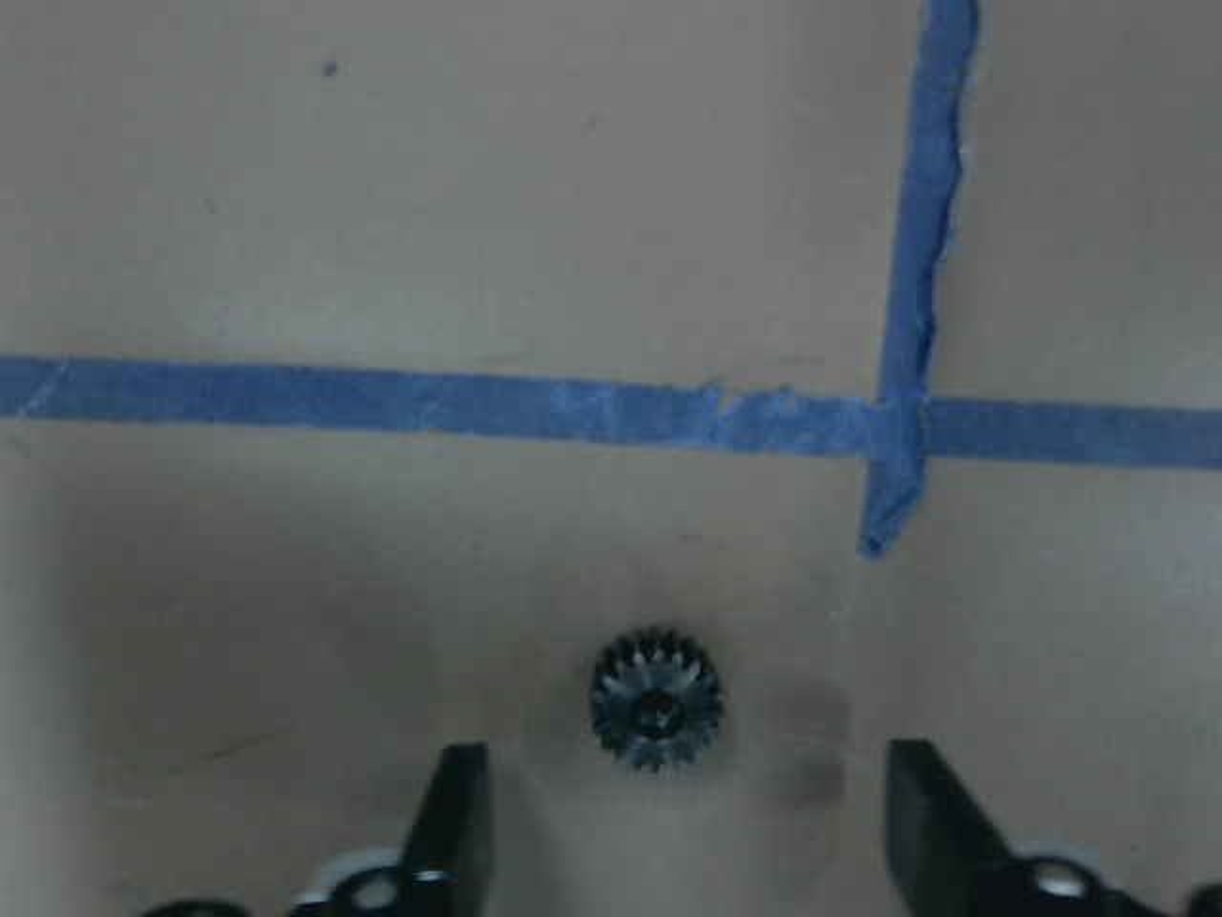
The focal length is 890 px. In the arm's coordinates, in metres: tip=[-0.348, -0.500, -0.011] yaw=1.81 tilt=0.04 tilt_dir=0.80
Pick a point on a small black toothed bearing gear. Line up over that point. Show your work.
Small black toothed bearing gear: pixel (655, 696)
Where the gripper would land: (684, 779)
Gap right in the image: about -0.005 m
Gap up in the image: about 0.021 m
Image right, in the arm's axes = (cos(yaw), sin(yaw)) = (cos(1.81), sin(1.81)) = (-0.237, 0.972)
Image up, in the arm's axes = (-sin(yaw), cos(yaw)) = (-0.972, -0.237)
Move = gap right * image right + gap up * image up = -0.005 * (-0.237, 0.972) + 0.021 * (-0.972, -0.237) = (-0.019, -0.010) m
New position = tip + move = (-0.348, -0.500) + (-0.019, -0.010) = (-0.367, -0.510) m
Length of the move = sqrt((-0.019)^2 + (-0.010)^2) = 0.021 m
Lined up before moving (within 0.02 m)? 0.021 >= 0.02, so no
